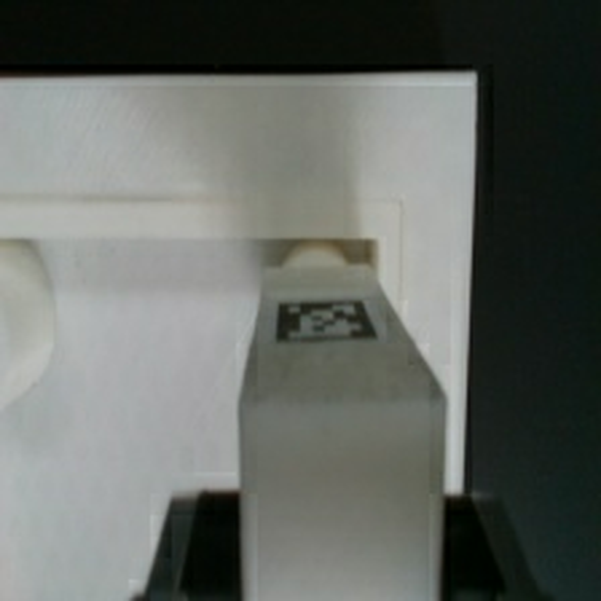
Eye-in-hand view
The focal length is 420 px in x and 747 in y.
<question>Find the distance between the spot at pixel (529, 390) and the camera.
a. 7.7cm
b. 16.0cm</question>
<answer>b</answer>
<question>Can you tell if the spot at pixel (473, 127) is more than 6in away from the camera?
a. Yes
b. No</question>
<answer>b</answer>
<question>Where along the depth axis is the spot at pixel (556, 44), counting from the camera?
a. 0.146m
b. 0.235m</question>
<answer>a</answer>
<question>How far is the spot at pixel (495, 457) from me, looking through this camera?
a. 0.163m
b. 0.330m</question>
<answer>a</answer>
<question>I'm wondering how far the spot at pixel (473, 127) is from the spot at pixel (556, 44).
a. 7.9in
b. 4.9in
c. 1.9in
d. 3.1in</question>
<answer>c</answer>
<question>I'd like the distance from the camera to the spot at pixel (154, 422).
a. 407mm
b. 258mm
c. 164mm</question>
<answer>c</answer>
